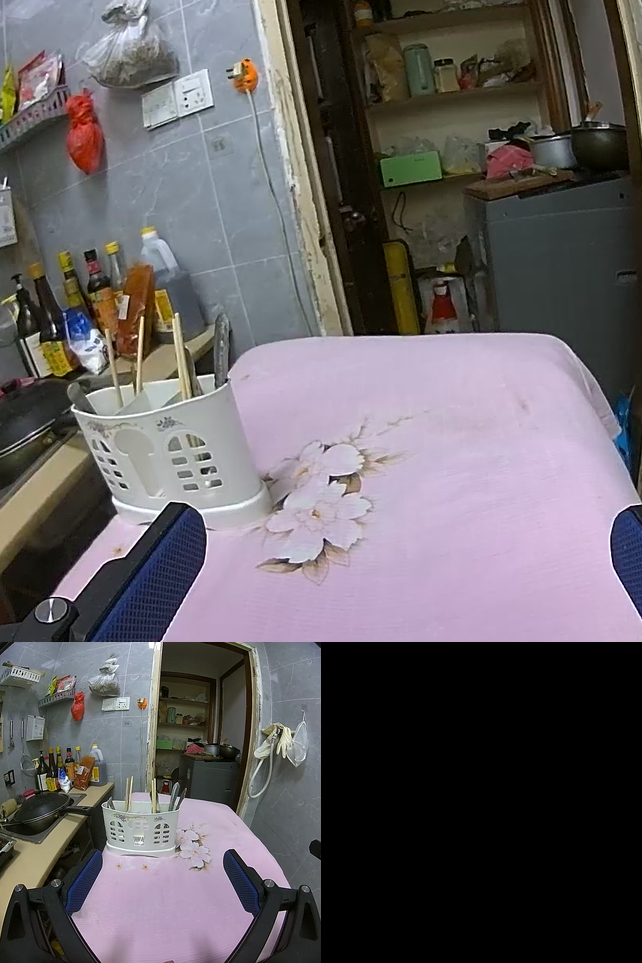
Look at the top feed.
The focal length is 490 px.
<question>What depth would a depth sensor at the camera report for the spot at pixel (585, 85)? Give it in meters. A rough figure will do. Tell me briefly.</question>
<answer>Roughly 1.6 m from the viewpoint.</answer>
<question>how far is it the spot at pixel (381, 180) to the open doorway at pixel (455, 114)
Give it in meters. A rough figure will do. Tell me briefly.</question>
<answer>Estimated: 0.5 m.</answer>
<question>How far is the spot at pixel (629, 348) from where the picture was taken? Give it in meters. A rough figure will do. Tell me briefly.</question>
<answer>Estimated at 1.2 m.</answer>
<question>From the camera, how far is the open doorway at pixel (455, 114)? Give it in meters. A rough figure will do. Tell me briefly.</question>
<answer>Looks like 2.0 m.</answer>
